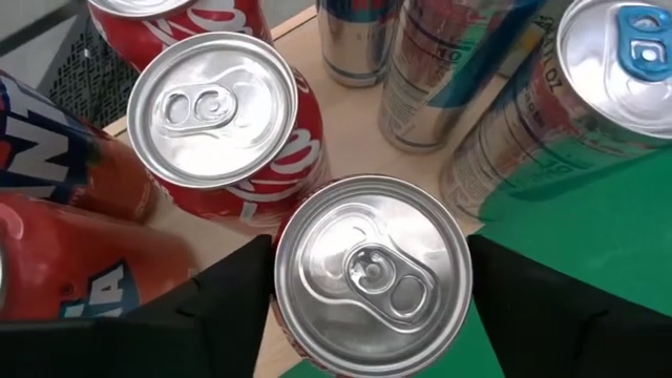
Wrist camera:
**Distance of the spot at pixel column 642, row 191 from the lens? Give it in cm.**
The distance between the lens and the spot at pixel column 642, row 191 is 27.2 cm.

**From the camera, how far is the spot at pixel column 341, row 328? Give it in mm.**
The distance from the camera to the spot at pixel column 341, row 328 is 88 mm.

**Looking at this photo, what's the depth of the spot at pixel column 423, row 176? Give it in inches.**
The depth of the spot at pixel column 423, row 176 is 8.8 in.

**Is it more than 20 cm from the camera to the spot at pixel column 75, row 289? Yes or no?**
No

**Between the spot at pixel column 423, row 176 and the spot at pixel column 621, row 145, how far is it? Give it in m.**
The real-world distance between the spot at pixel column 621, row 145 and the spot at pixel column 423, row 176 is approximately 0.131 m.

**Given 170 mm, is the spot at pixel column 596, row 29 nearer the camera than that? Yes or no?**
Yes

